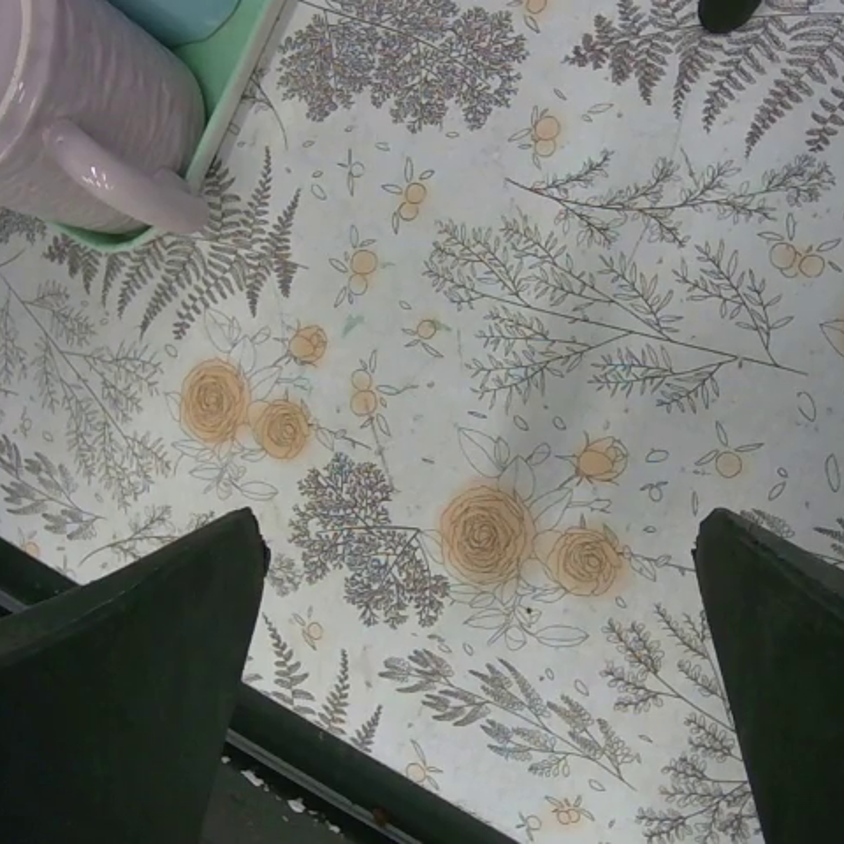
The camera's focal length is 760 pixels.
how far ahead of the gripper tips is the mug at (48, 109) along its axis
around 188 mm

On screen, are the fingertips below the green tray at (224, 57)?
yes

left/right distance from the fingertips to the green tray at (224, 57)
121 mm to the left

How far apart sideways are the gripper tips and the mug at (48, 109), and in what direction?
160 mm to the left

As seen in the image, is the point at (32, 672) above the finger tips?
no

